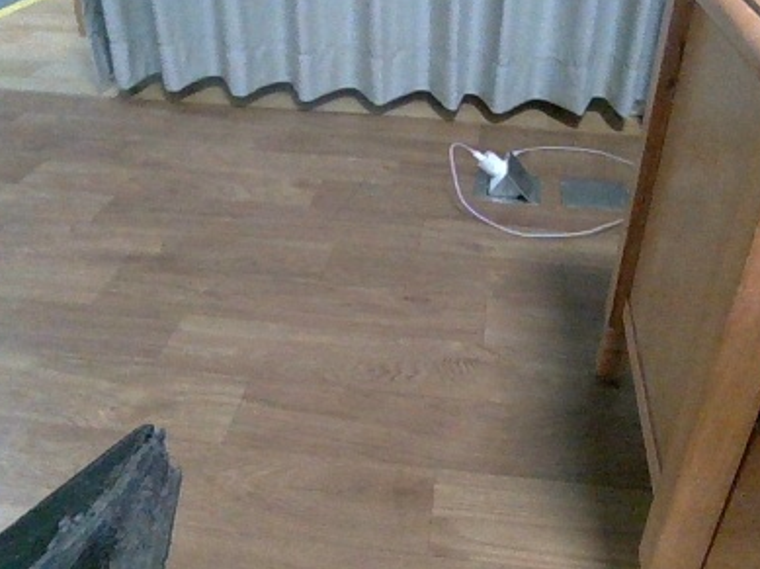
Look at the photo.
Relative to the hand, does the table leg at [723, 409] fall on the left or right? Answer in a sentence.
Answer:
Compared with the jaws, the table leg at [723, 409] is off to the right.
The table leg at [723, 409] — depth? Answer in a sentence.
Answer:
In this image, the depth of the table leg at [723, 409] is roughly 0.503 meters.
